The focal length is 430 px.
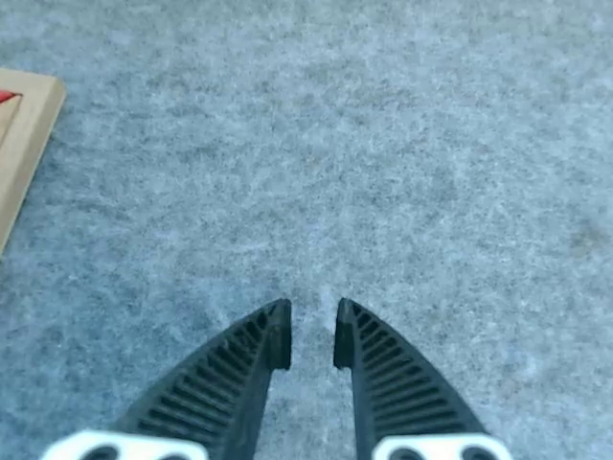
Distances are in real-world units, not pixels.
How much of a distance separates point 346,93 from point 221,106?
53 mm

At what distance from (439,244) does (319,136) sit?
0.213ft

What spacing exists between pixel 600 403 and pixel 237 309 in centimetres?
13.1

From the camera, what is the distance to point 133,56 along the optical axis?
0.610 ft

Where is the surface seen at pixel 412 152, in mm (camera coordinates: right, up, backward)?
(39, 32, -177)

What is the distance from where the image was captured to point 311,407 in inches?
5.74

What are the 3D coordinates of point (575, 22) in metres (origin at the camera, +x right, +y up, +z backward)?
(0.122, 0.099, -0.205)

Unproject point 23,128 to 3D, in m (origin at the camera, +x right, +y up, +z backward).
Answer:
(-0.111, 0.038, -0.163)

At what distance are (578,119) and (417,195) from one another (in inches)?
3.19

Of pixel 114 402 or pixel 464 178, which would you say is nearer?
pixel 114 402

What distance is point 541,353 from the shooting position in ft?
0.507

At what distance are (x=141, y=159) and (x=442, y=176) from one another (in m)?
0.121

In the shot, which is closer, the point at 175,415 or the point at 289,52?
the point at 175,415

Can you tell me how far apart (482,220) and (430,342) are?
52 millimetres

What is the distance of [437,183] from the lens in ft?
0.569

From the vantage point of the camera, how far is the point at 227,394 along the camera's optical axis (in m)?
0.088

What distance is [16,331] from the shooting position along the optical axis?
14.9 cm

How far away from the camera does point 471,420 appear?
0.083 meters

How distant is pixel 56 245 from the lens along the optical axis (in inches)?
6.27

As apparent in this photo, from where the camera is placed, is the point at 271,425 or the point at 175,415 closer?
the point at 175,415

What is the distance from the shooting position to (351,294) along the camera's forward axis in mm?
159

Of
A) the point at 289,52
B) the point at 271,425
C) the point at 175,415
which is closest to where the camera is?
the point at 175,415

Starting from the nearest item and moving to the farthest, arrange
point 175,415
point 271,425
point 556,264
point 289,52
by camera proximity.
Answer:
point 175,415
point 271,425
point 556,264
point 289,52
